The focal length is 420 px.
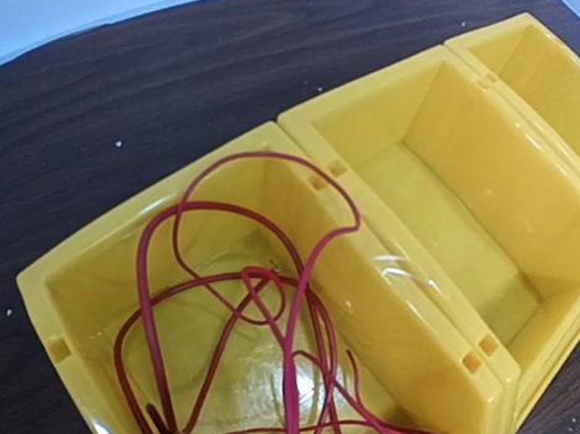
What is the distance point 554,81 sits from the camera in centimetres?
26.6

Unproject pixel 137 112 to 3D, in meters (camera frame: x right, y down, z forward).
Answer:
(-0.102, -0.071, 0.264)

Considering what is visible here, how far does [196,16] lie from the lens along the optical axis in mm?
320

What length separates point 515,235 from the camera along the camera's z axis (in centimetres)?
23.2

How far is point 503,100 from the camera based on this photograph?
20.2cm

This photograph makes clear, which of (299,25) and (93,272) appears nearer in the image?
(93,272)

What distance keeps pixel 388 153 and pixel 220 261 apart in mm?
131

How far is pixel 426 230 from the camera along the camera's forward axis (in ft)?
0.804

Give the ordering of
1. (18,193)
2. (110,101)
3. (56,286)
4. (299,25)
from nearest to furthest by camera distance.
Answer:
(56,286) → (18,193) → (110,101) → (299,25)

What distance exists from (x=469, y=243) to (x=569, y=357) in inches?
4.10

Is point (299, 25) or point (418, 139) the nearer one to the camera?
point (418, 139)

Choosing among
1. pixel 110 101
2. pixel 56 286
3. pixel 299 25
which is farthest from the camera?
pixel 299 25

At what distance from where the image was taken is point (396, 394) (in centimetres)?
18.9

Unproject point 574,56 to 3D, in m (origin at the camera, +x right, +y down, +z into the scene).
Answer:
(0.209, -0.122, 0.246)

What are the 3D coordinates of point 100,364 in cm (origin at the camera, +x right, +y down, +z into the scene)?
(-7.0, 5.4, 13.7)

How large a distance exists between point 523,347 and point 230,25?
311 millimetres

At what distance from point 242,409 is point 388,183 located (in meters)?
0.159

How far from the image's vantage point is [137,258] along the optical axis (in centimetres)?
14.3

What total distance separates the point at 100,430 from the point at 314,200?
0.362 ft

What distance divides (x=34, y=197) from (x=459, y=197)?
269 millimetres

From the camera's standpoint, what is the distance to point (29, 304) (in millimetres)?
121

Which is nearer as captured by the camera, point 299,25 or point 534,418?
point 534,418

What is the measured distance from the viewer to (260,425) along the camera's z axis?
181 mm
